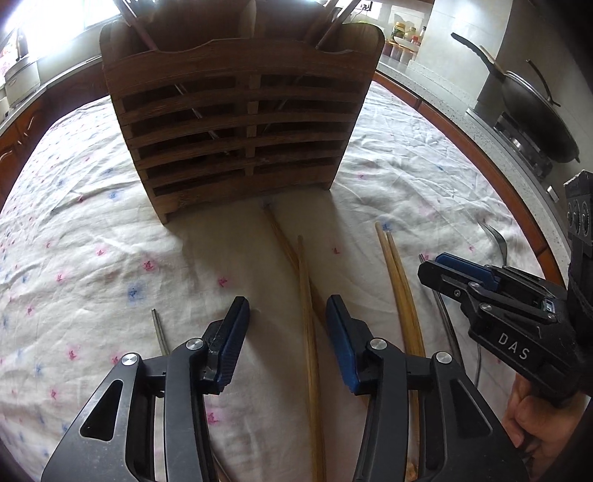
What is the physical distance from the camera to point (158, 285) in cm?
12.3

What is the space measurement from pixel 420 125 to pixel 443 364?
1.381 ft

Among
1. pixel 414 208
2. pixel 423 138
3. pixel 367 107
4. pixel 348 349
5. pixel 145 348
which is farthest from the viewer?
pixel 367 107

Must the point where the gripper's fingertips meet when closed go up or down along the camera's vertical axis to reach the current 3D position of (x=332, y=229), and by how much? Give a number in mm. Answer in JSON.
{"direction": "up", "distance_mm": 45}

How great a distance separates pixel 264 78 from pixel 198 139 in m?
0.05

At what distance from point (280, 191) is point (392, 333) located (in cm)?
13.1

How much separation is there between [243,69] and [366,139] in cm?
20.7

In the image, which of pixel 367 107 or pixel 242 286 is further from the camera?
pixel 367 107

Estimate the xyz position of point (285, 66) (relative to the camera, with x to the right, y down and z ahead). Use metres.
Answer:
(0.000, -0.087, 0.089)

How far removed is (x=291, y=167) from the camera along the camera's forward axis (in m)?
0.15

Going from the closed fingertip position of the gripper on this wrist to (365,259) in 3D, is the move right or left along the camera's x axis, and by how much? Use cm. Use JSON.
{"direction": "right", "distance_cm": 5.6}

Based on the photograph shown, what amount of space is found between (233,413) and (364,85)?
20.0cm

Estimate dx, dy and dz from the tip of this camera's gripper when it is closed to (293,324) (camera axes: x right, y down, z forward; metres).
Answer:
(0.005, 0.011, -0.007)

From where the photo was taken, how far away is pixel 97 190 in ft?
0.51

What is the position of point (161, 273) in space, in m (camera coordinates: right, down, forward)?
(-0.077, 0.019, 0.127)

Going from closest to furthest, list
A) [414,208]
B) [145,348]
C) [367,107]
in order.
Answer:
[145,348] < [414,208] < [367,107]

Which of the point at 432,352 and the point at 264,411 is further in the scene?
the point at 432,352

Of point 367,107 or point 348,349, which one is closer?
point 348,349

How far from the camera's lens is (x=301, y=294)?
0.13m

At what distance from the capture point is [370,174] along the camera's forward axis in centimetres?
20.8

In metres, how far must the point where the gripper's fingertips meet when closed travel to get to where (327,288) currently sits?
0.03

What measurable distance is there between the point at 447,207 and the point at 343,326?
207 mm

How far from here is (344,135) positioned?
14.4 centimetres

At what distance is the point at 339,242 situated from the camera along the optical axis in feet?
0.52

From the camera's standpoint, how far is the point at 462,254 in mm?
171

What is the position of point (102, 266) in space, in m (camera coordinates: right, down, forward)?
(-0.127, 0.016, 0.120)

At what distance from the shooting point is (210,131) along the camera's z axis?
109mm
